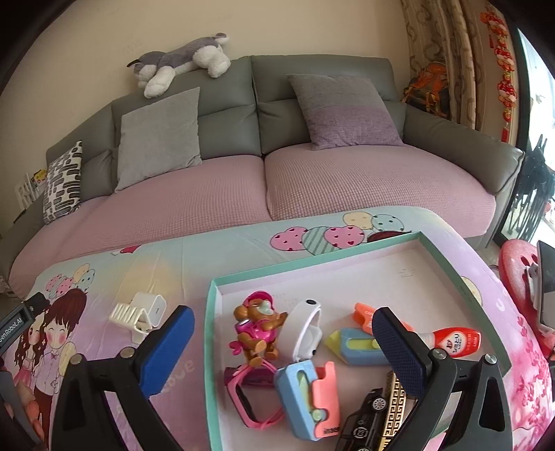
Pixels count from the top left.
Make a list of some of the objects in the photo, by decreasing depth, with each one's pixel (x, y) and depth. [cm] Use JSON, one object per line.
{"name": "gray sofa", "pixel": [257, 166], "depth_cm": 71.5}
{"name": "gray pillow", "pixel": [338, 111], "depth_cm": 66.1}
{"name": "gray pillow", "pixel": [160, 137], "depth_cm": 65.2}
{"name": "white and green tray", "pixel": [407, 274], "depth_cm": 23.9}
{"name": "white plastic clip", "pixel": [145, 312], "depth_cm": 20.7}
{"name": "brown bear figurine", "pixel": [257, 325], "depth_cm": 17.9}
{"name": "white toy watch", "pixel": [300, 335], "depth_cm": 16.3}
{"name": "pink toy watch", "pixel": [243, 407], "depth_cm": 13.5}
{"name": "blue and orange toy", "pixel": [307, 393], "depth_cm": 13.5}

